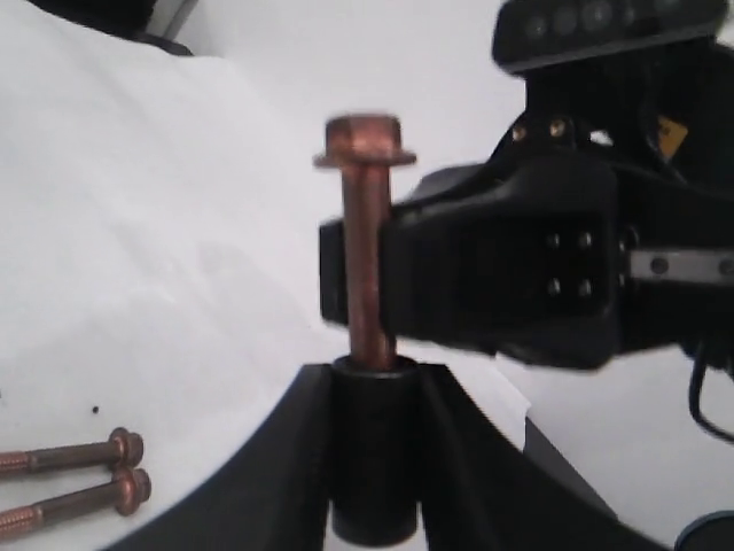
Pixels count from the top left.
Depth reading at point (665, 435)? Report lengths in millimetres. -> 611
How far back from point (198, 280) is point (596, 434) along the optical axis? Report lengths in millimetres. -> 251
Give the 3D distance separating point (403, 88) and point (596, 434). Report lengths in millimetres. -> 453
Depth reading at point (403, 88)? Report lengths in millimetres. -> 674
Tell me how far into the scene point (552, 335) sits, measured from the camera. Report lengths in millimetres. -> 117
I want to know how far point (643, 167) is from the camera. Report lengths in millimetres. -> 160
